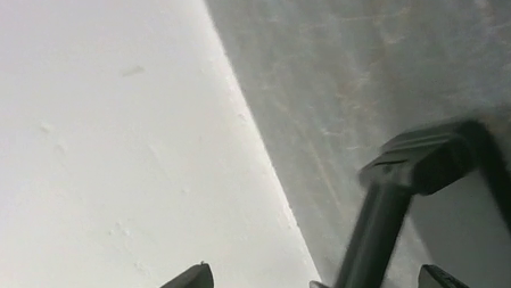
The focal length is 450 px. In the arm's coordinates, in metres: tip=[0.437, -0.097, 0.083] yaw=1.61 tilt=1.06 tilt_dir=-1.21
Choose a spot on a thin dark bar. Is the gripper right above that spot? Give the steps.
Thin dark bar: pixel (357, 277)
Where the gripper would land: (393, 226)
Gap right in the picture ≈ 0.007 m, after correcting for the viewing angle (in raw pixels, the point is left of the landing spot)
Gap up in the picture ≈ -0.012 m
Picture right, in the arm's axes = (cos(yaw), sin(yaw)) = (cos(1.61), sin(1.61)) = (-0.039, 0.999)
Picture up, in the arm's axes = (-sin(yaw), cos(yaw)) = (-0.999, -0.039)
Move = gap right × picture right + gap up × picture up = 0.007 × (-0.039, 0.999) + (-0.012) × (-0.999, -0.039) = (0.012, 0.007) m
New position = tip + move = (0.437, -0.097) + (0.012, 0.007) = (0.449, -0.090) m
Length of the move = √(0.012² + 0.007²) = 0.014 m
Lined up (within 0.02 m)? 0.014 < 0.02, so yes
